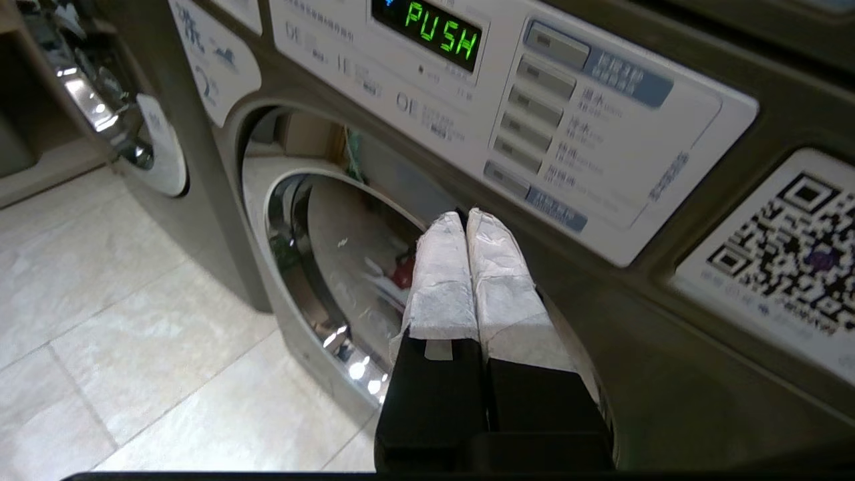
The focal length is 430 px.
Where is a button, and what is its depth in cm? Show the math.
Pixel: (556, 82)
Edges: (519, 65), (573, 90)
Apparent span = sqrt((573 - 519)**2 + (90 - 65)**2) = 60 px
Actual span ~ 2.7 cm
Distance from the camera = focal length * actual span / apparent span = 430 * 2.7 / 60 = 19.4 cm
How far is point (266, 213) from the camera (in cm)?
57.4
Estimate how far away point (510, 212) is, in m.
0.26
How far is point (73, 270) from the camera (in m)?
1.17
